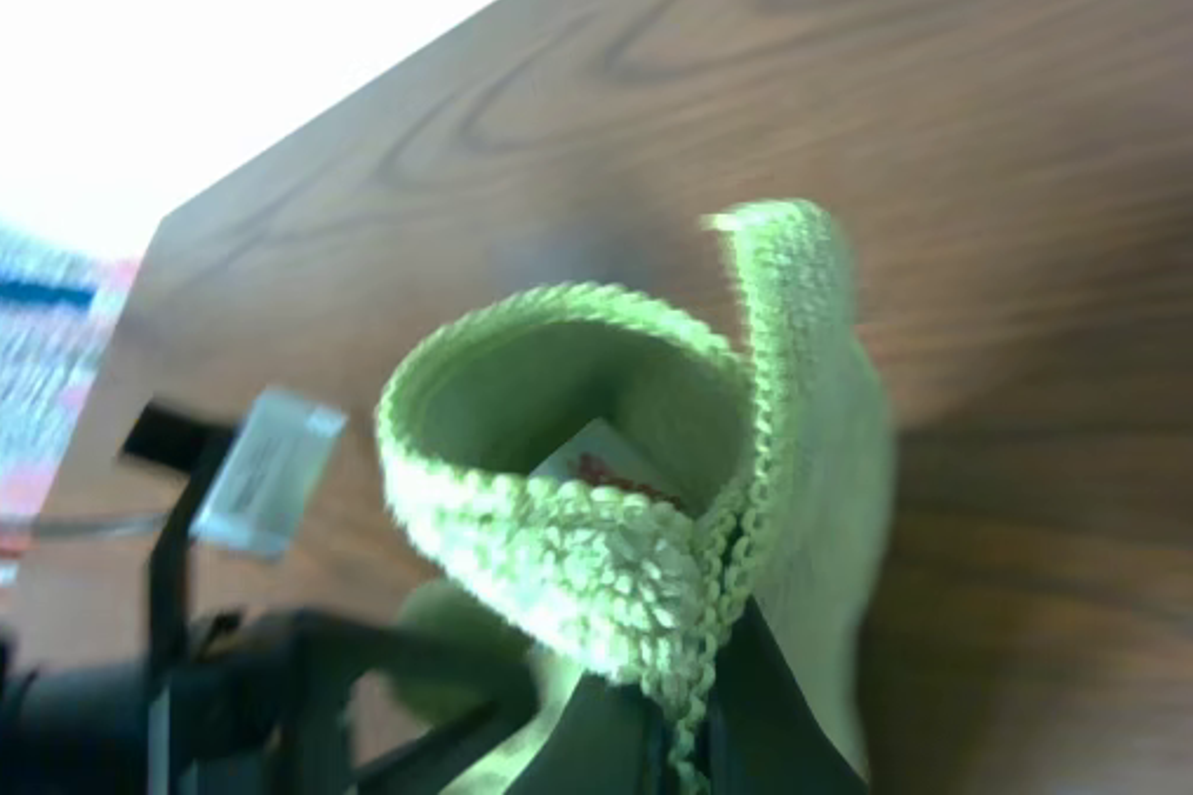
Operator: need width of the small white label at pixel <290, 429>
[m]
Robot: 0.023 m
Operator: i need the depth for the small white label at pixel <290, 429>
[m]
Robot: 0.204 m
